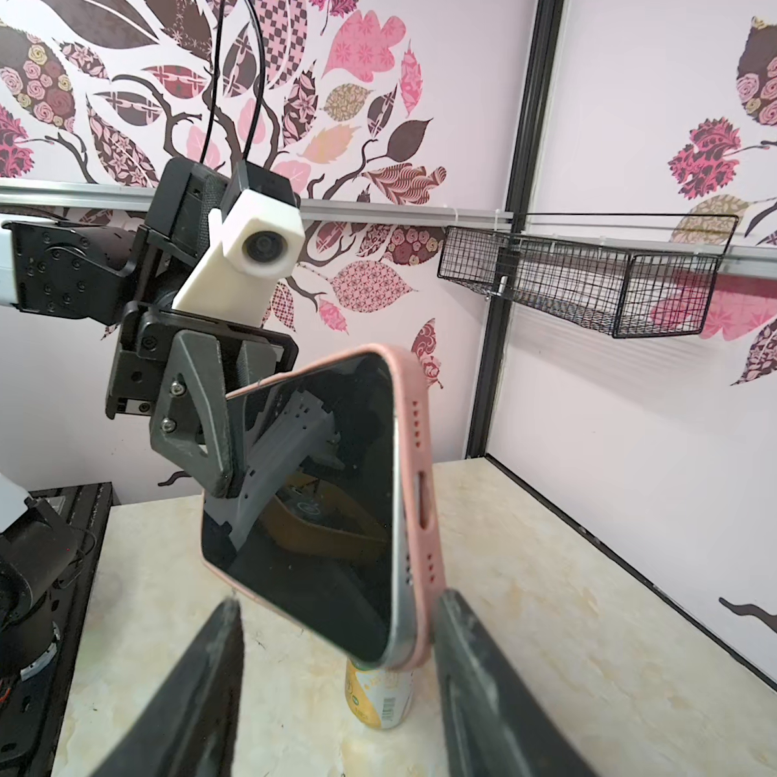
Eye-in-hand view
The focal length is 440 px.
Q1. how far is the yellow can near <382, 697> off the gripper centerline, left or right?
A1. 4.4 centimetres to the right

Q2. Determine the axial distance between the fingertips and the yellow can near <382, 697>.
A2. 16.0 centimetres

